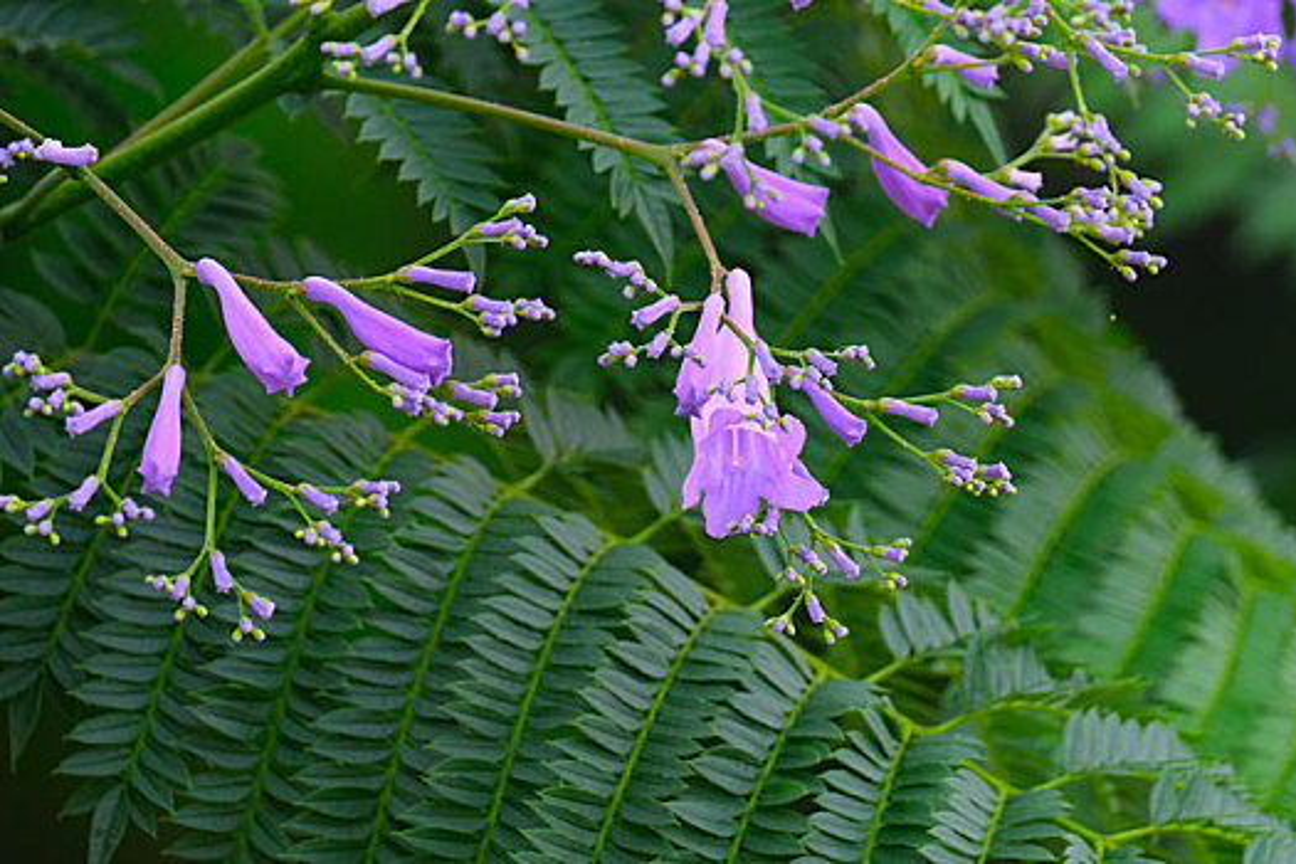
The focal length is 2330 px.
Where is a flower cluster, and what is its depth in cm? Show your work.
Location: (776, 438)
Opposite edges: (578, 255), (909, 541)
Span in pixels = √((909 - 578)² + (541 - 255)²) = 437 px
Physical span ≈ 10.5 cm
Depth = focal length × physical span / span in pixels = 2330 × 10.5 / 437 = 56.0 cm
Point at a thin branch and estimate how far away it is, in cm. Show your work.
Location: (499, 112)
Opposite edges: (327, 75), (667, 154)
Span in pixels = √((667 - 327)² + (154 - 75)²) = 349 px
Physical span ≈ 8.5 cm
Depth = focal length × physical span / span in pixels = 2330 × 8.5 / 349 = 56.7 cm
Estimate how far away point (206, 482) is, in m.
0.65
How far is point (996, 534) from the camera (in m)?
0.80
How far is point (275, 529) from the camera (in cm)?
65.3
